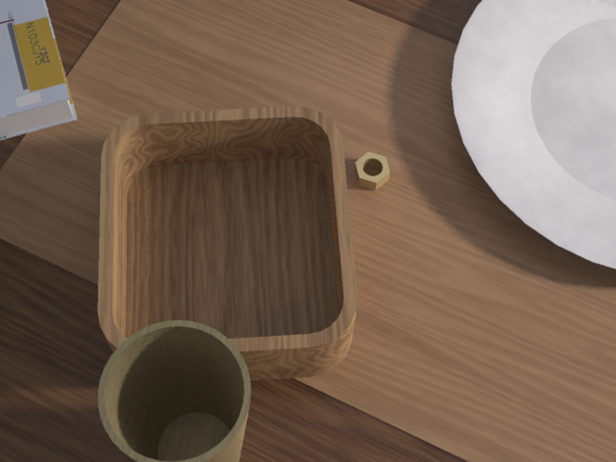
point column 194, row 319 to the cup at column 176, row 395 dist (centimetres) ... 6.2
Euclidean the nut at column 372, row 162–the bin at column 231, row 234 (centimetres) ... 9.8
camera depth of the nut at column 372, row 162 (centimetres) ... 62.7
